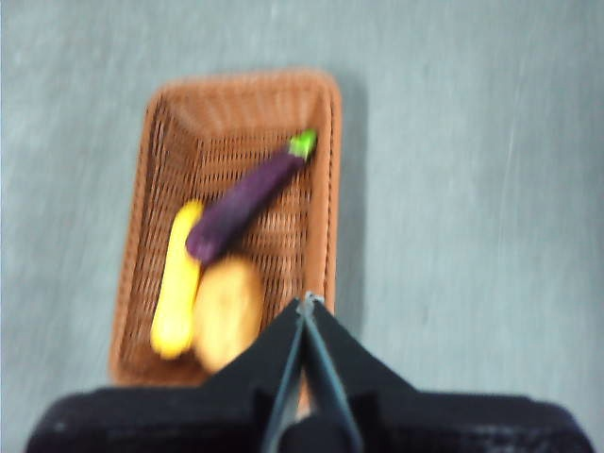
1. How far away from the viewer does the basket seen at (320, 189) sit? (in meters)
0.390
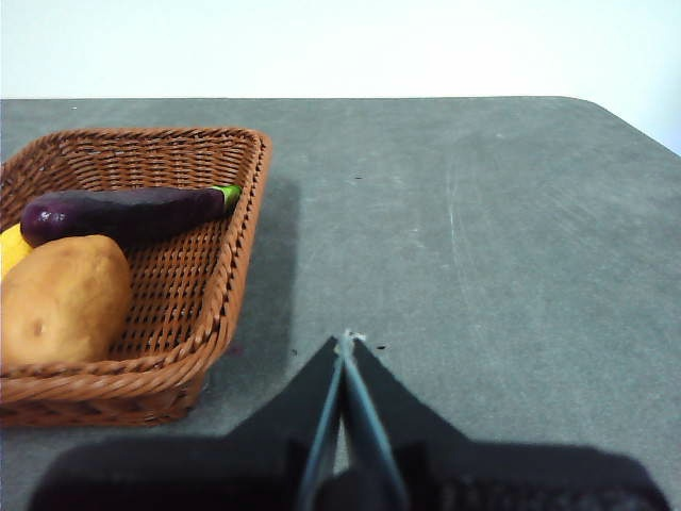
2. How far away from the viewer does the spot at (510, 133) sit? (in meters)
0.605
